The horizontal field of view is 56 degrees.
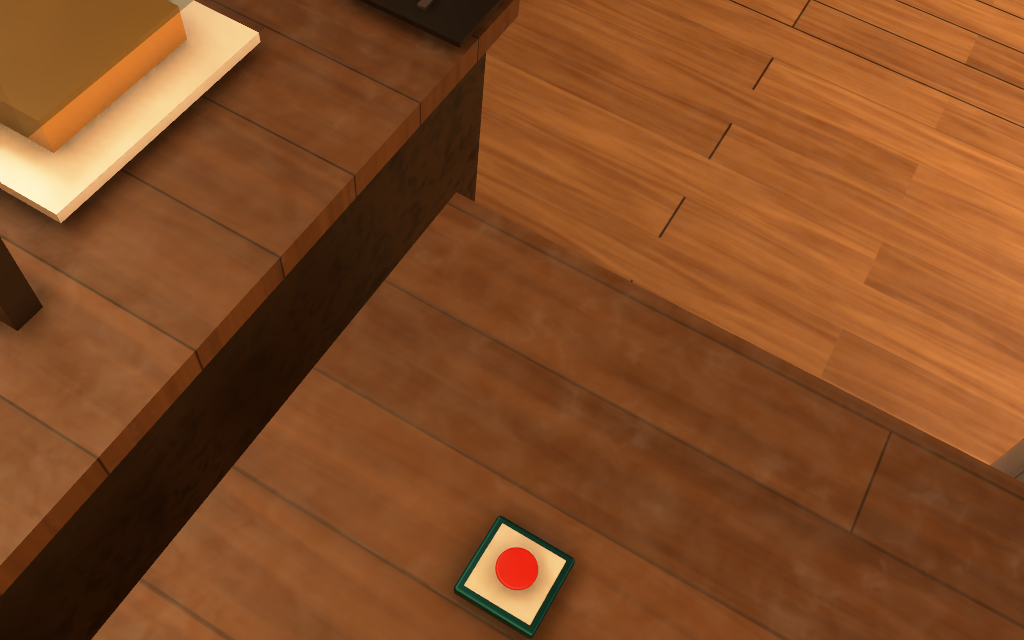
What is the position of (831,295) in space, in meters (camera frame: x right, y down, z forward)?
(0.705, -0.054, 2.128)

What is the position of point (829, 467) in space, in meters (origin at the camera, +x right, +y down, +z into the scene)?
(0.349, 0.162, 1.058)

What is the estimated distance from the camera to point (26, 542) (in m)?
0.875

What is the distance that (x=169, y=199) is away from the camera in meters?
1.082

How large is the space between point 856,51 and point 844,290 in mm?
792

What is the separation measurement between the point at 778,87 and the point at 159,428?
1.902 meters

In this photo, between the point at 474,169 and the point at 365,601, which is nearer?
the point at 365,601

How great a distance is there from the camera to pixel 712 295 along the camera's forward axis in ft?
6.897

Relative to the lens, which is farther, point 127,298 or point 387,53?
point 387,53

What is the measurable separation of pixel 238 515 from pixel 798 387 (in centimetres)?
63.2

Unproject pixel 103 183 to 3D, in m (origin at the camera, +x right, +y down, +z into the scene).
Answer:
(-0.450, -0.150, 1.063)

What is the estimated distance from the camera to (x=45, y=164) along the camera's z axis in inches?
41.46

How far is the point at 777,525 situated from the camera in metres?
1.017

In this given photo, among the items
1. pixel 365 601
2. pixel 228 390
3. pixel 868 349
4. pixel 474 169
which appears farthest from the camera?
pixel 868 349

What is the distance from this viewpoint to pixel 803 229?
2.221 meters

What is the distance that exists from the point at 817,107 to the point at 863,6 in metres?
0.443

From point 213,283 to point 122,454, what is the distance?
19.9cm

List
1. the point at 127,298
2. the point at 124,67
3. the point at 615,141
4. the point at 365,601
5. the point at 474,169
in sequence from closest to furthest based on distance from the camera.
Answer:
the point at 365,601, the point at 127,298, the point at 124,67, the point at 474,169, the point at 615,141

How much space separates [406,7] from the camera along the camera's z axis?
1.252 metres

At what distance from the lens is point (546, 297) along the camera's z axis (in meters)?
1.146

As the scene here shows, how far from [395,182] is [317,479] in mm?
478

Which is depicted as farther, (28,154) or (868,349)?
(868,349)

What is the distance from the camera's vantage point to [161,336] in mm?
989
